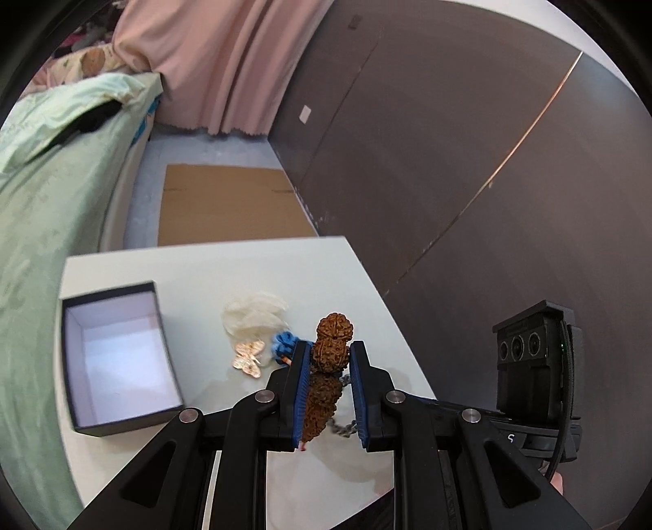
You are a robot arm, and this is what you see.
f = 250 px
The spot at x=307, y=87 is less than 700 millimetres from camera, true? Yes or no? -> no
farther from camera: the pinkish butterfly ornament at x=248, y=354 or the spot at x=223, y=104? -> the spot at x=223, y=104
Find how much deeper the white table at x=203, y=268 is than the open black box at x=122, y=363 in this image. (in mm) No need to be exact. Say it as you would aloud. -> one hundred seven millimetres
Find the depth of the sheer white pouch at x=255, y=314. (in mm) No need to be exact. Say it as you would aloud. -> two hundred forty-six millimetres
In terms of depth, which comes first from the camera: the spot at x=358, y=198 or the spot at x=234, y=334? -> the spot at x=234, y=334
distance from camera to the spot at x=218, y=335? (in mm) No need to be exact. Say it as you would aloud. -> two hundred forty-one millimetres
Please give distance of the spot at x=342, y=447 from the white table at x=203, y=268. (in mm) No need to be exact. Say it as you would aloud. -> two hundred fifty-six millimetres
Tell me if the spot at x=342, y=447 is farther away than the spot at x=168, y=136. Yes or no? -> no
